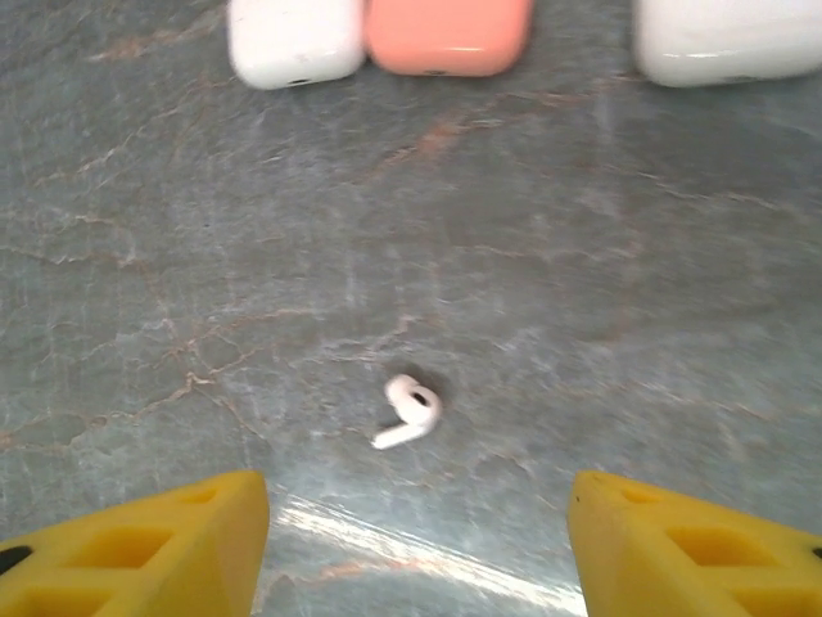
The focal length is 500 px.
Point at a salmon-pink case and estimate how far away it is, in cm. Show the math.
Location: (415, 37)
Endpoints: (366, 38), (525, 38)
Size in pixels = 525 - 366 = 159 px
Physical size ≈ 5.9 cm
Depth = focal length × physical size / size in pixels = 500 × 5.9 / 159 = 18.6 cm
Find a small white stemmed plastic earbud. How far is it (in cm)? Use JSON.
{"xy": [418, 405], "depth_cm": 18.5}
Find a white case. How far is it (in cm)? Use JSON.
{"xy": [287, 44], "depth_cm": 19.5}
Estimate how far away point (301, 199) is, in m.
0.213
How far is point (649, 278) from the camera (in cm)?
17.5
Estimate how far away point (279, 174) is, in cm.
21.7
